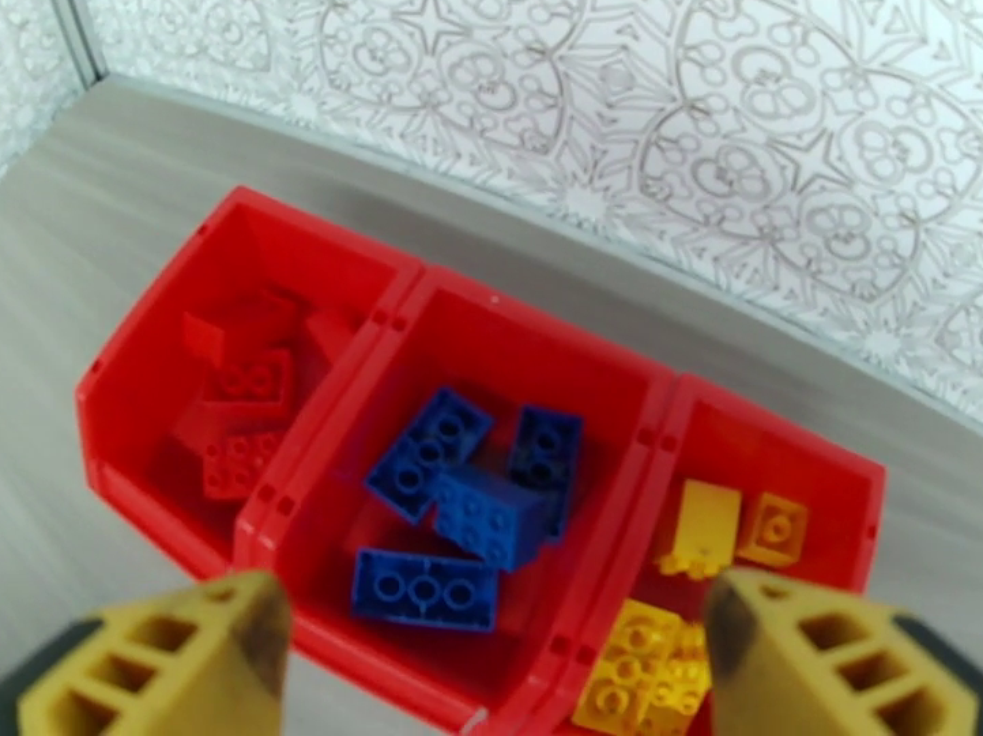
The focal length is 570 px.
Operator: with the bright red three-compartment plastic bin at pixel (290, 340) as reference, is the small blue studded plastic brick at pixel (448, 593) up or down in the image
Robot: down
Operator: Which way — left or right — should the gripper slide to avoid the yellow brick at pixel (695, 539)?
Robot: left
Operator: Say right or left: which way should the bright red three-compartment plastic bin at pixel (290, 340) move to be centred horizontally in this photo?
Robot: right
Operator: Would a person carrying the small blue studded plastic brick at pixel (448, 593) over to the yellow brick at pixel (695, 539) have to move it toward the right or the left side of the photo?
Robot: right
